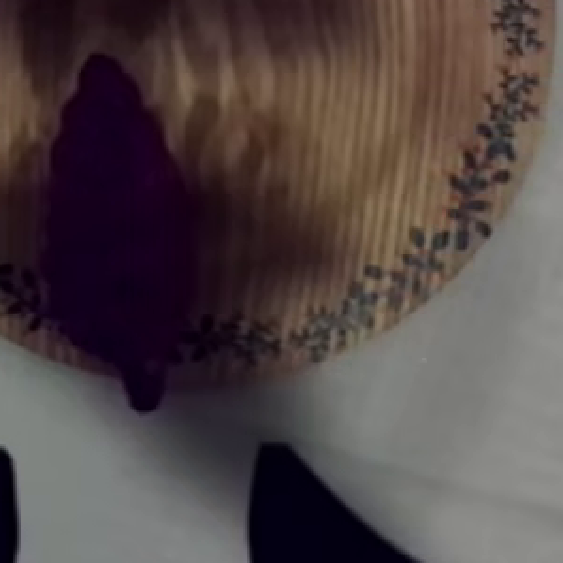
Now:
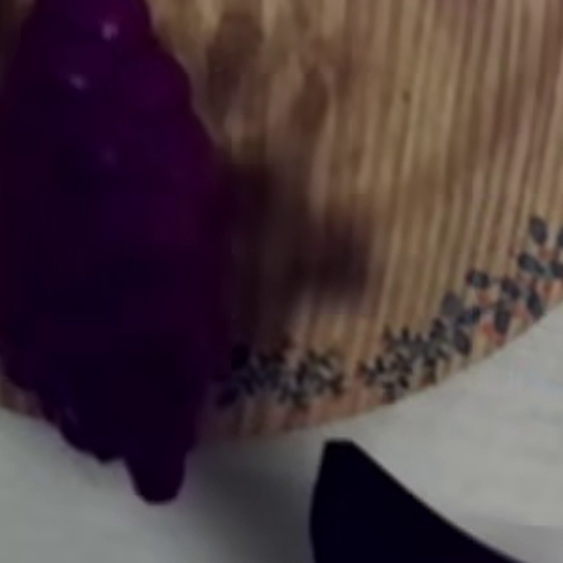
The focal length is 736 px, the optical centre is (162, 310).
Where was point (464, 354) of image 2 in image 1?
[368, 327]
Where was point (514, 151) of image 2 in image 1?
[395, 182]
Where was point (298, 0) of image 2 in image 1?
[243, 88]
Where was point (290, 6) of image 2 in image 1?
[238, 92]
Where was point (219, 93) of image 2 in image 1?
[193, 148]
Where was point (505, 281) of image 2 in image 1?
[394, 273]
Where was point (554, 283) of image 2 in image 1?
[433, 274]
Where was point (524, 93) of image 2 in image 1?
[400, 141]
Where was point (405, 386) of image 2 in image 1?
[325, 350]
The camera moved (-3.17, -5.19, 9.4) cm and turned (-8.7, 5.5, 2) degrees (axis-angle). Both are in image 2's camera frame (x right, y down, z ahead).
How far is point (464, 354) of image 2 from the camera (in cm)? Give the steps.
Match in image 1: (368, 327)
Lens distortion: too large to triangulate
Depth ≈ 19.7 cm
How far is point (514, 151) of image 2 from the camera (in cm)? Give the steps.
Match in image 1: (395, 182)
Lens distortion: too large to triangulate
Depth ≈ 17.7 cm
